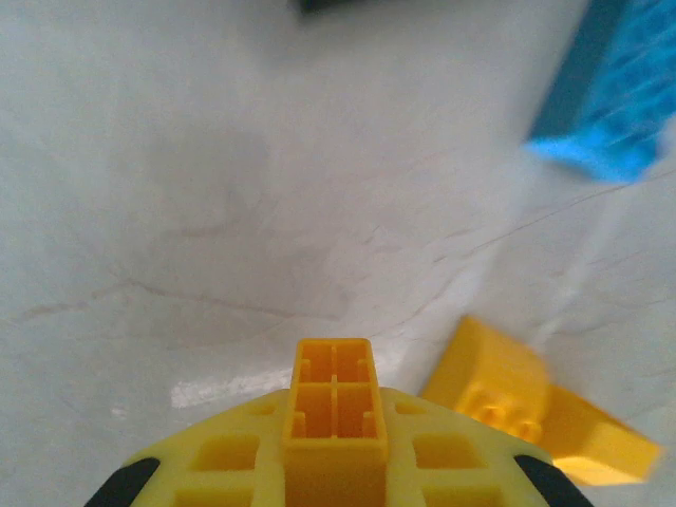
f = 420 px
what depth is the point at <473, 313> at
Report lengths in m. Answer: I'd estimate 0.141 m.
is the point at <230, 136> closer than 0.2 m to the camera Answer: yes
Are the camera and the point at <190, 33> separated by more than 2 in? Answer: yes
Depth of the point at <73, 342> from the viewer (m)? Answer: 0.109 m, roughly.
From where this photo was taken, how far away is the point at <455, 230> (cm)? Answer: Around 13.3 cm.
